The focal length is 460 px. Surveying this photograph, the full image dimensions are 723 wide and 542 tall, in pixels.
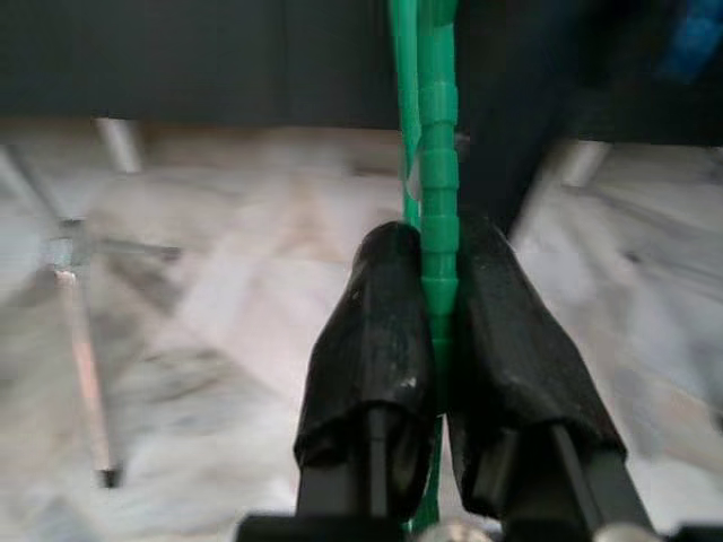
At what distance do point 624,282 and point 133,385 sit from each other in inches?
41.08

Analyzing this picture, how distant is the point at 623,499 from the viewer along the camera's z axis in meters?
0.061

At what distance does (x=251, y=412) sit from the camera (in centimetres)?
80.8

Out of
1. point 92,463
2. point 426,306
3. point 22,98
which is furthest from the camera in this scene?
point 22,98

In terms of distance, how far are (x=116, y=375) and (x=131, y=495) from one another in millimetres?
214

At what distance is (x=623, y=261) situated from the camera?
1075mm

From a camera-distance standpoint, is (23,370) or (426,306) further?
(23,370)

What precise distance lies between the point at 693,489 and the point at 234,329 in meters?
0.867

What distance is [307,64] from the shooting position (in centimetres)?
84.3

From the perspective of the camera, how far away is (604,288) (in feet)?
3.337

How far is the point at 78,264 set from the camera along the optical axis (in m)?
0.626

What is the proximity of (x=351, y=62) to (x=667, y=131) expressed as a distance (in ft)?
2.164

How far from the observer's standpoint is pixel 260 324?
2.985 ft

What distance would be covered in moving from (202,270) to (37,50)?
0.490m

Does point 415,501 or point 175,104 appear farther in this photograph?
point 175,104

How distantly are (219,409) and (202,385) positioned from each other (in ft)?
0.185

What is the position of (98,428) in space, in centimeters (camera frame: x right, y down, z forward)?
(-39.7, 24.7, 68.8)

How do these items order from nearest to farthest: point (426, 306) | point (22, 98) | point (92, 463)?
point (426, 306) < point (92, 463) < point (22, 98)

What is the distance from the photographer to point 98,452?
2.480 feet

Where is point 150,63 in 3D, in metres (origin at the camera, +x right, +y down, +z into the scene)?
(-0.388, -0.370, 0.837)

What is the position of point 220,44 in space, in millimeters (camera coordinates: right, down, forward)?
(-252, -394, 814)

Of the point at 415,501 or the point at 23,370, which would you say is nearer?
the point at 415,501

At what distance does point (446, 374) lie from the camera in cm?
6.5
